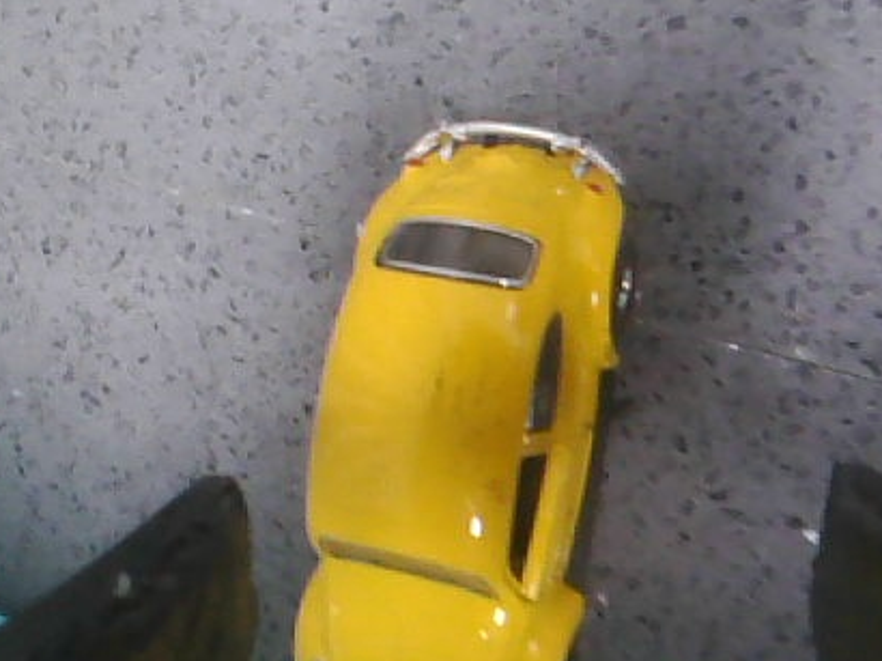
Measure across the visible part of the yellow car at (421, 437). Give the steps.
Physical size ~ 4.7 cm
Edge pixels: (318, 421), (587, 464)
Size in pixels = sqrt((587 - 318)**2 + (464 - 421)**2) = 272 px
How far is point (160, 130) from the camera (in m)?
0.223
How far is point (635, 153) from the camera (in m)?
0.194
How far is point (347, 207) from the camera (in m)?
0.210
